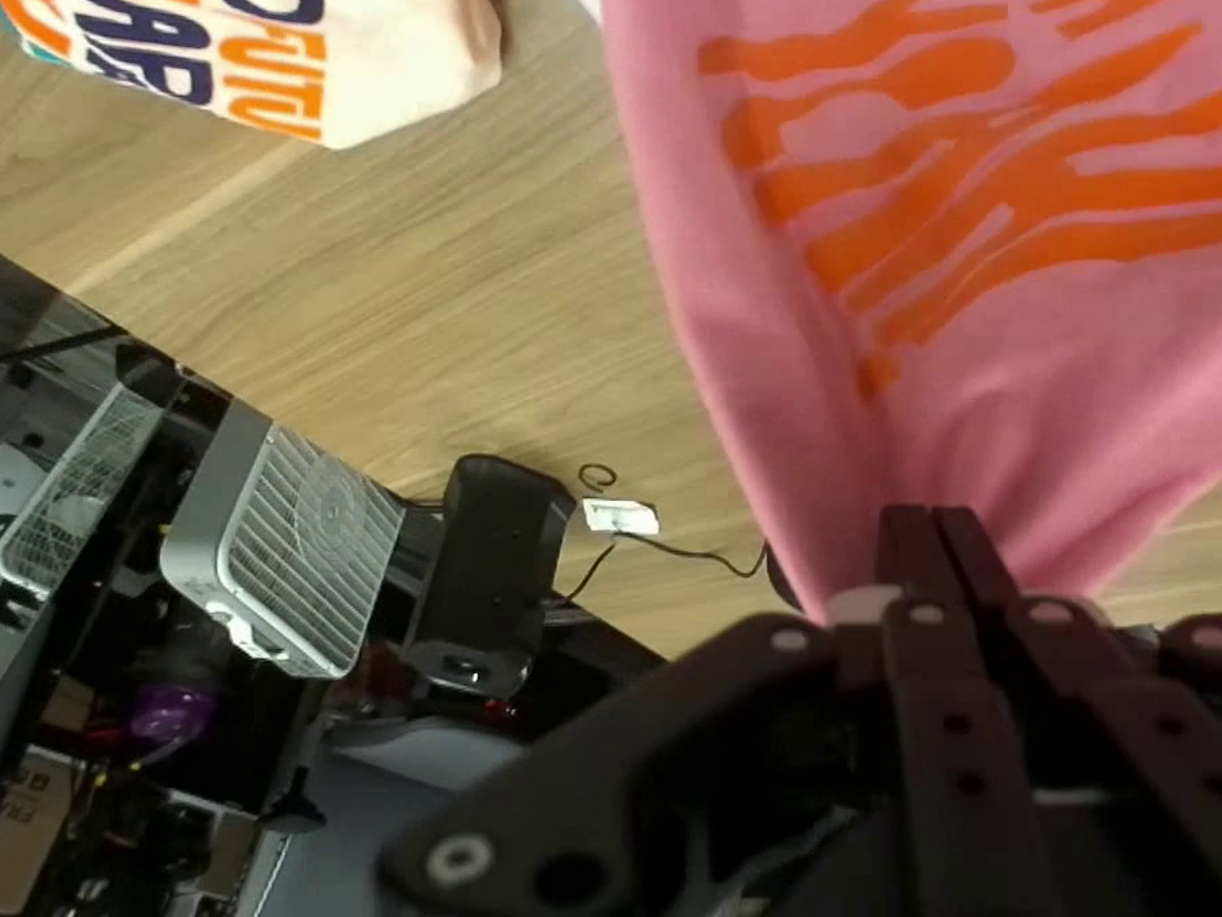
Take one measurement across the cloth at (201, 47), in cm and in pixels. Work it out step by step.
Real size ~ 20.9 cm
Opposite edges: (24, 47), (498, 47)
Size in pixels = 498 - 24 = 474 px
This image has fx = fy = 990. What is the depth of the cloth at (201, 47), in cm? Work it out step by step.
Depth = focal length * real size / size in pixels = 990 * 20.9 / 474 = 43.7 cm
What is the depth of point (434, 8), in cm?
42.0
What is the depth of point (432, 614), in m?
0.776
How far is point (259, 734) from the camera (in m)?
2.847
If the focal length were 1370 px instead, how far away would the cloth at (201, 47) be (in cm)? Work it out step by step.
Depth = focal length * real size / size in pixels = 1370 * 20.9 / 474 = 60.4 cm
